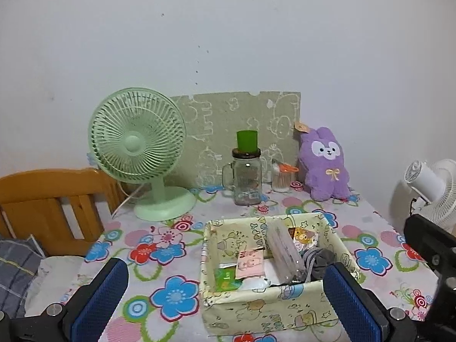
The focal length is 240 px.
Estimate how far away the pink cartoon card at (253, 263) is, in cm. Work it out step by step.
Real span ≈ 3.9 cm
Edges: (236, 265), (263, 262)
Span in pixels = √((263 − 236)² + (265 − 262)²) = 27 px
Distance = focal length × real span ÷ span in pixels = 240 × 3.9 ÷ 27 = 34.7 cm
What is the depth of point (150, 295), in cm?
34.8
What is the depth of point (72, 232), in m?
0.780
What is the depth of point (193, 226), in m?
0.534
